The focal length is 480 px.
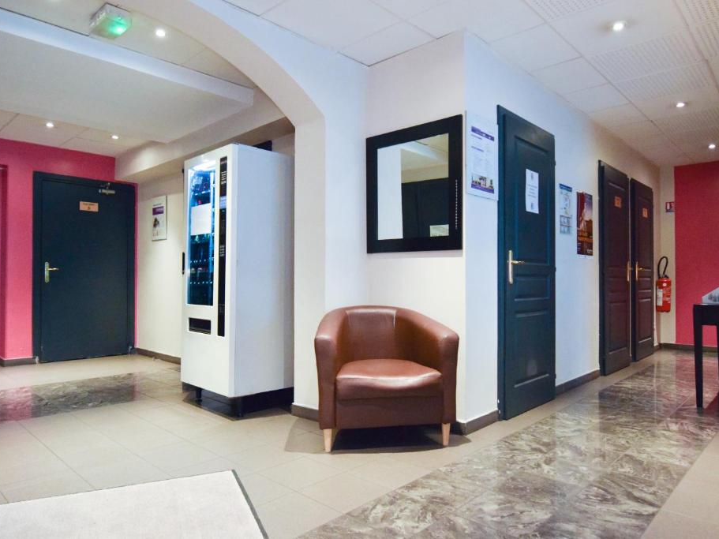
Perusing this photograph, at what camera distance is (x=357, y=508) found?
2.15 metres

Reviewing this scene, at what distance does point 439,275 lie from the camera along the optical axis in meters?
3.43

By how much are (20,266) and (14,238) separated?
0.35 m

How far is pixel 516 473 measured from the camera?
8.41ft

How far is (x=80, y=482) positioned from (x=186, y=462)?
0.53 meters

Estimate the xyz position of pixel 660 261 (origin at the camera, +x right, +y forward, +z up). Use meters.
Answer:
(4.57, 7.40, 0.12)

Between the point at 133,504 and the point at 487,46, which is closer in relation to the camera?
the point at 133,504

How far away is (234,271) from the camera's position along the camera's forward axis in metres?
3.68

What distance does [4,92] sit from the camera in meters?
4.12

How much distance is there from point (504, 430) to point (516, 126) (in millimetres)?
2278

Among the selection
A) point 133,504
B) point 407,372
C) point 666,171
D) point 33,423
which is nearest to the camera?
point 133,504

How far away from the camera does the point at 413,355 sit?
330 cm

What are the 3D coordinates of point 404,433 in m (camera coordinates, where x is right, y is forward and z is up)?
(0.30, 3.24, -1.10)

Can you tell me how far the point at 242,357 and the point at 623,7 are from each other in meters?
3.55

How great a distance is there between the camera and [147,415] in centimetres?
371

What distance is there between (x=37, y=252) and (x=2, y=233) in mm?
429

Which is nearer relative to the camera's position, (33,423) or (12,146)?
(33,423)

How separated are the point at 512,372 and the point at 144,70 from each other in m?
3.72

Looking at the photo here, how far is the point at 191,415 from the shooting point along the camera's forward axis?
3.72 metres

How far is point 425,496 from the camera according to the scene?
7.41ft

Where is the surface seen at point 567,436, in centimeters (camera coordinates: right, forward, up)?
(137, 319, -110)

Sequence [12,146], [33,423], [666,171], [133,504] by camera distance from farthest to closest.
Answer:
1. [666,171]
2. [12,146]
3. [33,423]
4. [133,504]

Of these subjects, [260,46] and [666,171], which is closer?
[260,46]
